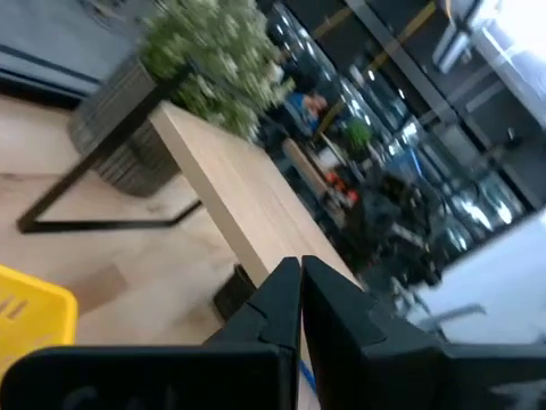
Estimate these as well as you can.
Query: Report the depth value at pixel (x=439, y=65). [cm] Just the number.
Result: 354.9
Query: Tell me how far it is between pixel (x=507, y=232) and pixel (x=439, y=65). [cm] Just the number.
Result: 171.5
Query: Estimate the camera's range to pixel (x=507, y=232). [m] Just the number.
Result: 3.500
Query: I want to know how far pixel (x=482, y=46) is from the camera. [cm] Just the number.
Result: 344.0
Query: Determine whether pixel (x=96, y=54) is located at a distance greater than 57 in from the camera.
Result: yes
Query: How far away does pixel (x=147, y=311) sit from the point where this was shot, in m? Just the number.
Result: 0.340
